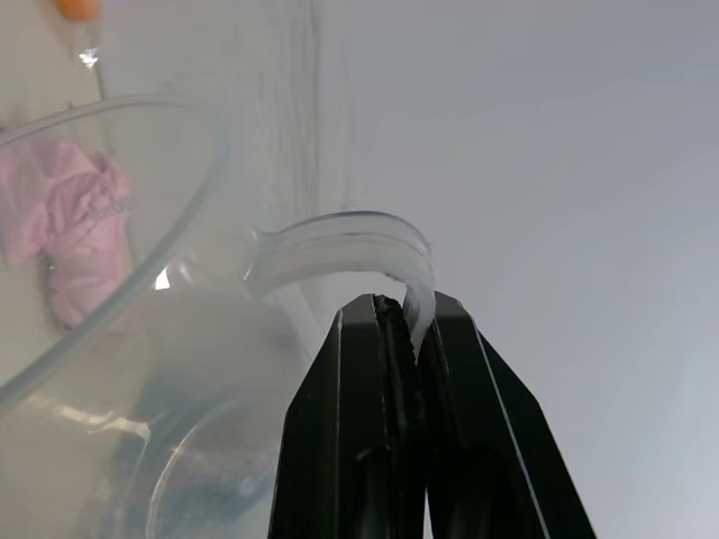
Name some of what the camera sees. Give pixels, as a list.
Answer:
- thin curved handle (347, 240)

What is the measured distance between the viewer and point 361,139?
2.043ft

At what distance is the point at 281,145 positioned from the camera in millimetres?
624

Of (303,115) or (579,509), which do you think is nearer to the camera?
(579,509)

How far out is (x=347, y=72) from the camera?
0.592 m

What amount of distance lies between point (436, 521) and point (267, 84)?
0.612 m

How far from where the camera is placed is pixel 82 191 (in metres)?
0.391

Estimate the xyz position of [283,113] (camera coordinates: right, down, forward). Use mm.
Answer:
(-102, -213, 610)

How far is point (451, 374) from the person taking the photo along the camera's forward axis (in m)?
0.065

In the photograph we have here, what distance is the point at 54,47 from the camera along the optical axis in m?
0.458

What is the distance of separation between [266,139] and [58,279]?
0.332m

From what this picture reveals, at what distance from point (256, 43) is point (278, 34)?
3.0 cm

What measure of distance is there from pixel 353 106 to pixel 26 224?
0.407 metres

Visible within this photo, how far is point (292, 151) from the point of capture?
63.0 cm

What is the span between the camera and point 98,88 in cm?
53.9

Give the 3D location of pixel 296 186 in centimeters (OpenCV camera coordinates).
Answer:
(-9.0, -11.9, 65.0)
